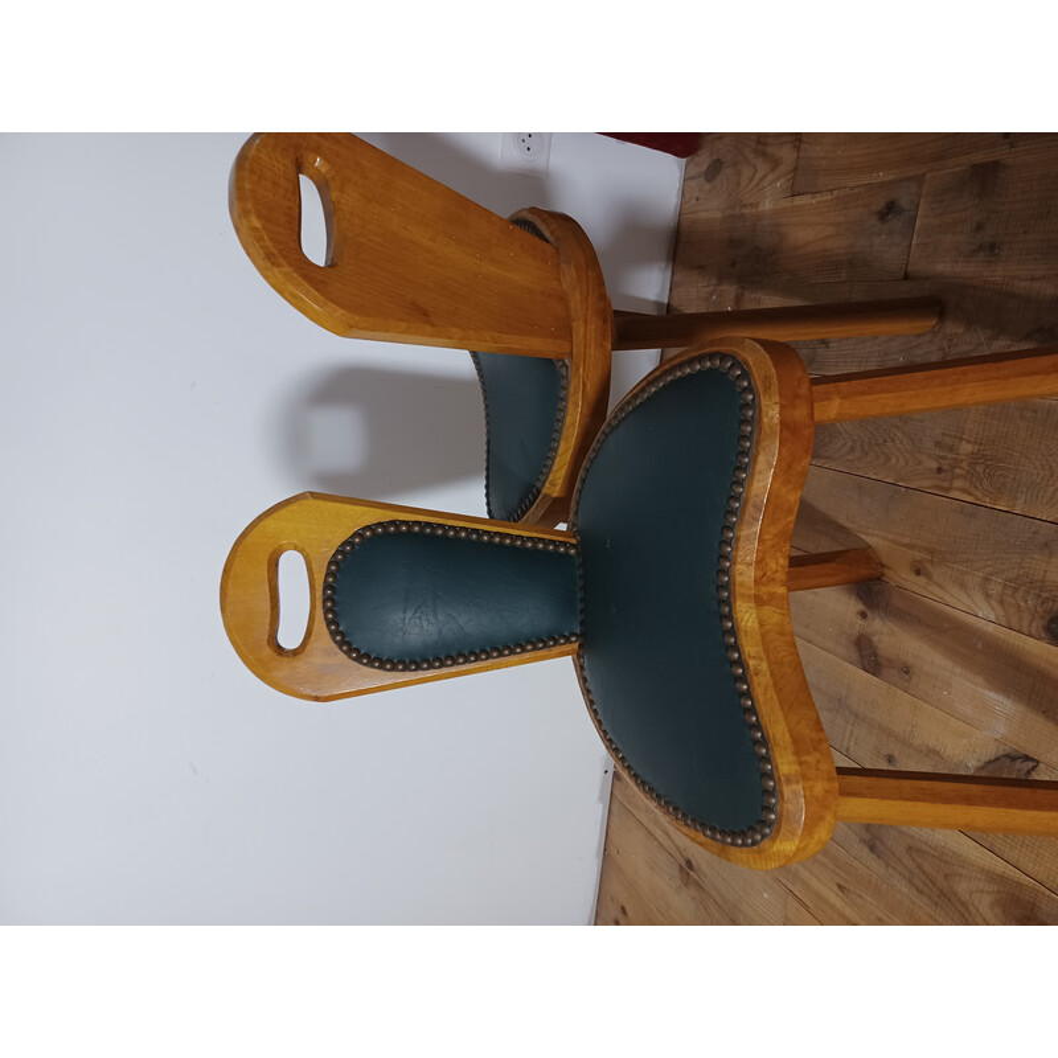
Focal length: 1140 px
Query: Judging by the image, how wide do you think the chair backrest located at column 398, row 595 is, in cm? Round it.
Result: 16 centimetres.
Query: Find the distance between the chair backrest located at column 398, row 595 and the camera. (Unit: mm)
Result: 1026 millimetres.
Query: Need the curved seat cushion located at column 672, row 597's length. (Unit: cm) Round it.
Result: 35 centimetres.
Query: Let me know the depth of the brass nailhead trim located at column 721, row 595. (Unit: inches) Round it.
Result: 33 inches.
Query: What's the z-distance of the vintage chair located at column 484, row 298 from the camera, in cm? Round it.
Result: 98 centimetres.
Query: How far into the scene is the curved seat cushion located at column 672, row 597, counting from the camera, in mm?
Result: 898 millimetres.
